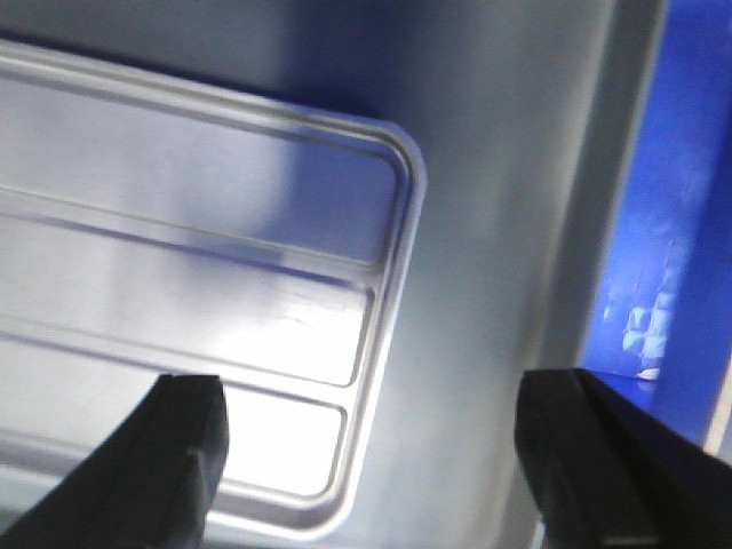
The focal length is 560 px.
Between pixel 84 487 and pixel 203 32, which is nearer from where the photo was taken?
pixel 84 487

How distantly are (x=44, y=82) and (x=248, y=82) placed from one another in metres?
0.062

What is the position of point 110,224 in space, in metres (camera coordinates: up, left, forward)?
(0.010, 0.083, 0.187)

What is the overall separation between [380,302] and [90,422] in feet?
0.353

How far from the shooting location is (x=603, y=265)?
6.85 inches

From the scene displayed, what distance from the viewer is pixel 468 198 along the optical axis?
0.189 m

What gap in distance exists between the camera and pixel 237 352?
0.191 meters

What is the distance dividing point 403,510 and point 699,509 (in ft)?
0.514

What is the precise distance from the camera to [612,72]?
0.178m

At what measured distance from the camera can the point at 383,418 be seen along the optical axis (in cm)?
20.0

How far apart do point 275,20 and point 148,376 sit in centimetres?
12.2

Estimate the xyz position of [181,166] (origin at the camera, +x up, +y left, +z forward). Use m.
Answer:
(0.029, 0.060, 0.186)

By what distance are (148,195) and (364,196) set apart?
2.79 inches

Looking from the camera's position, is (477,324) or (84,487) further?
(477,324)

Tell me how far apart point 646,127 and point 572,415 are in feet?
0.385

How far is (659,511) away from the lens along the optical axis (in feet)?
0.232

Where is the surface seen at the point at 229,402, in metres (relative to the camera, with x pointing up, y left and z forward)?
(-0.050, 0.046, 0.194)

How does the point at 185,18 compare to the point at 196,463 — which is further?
the point at 185,18

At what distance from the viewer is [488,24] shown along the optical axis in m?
0.181

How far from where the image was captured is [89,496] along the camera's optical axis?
73 mm

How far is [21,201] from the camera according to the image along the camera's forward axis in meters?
0.188
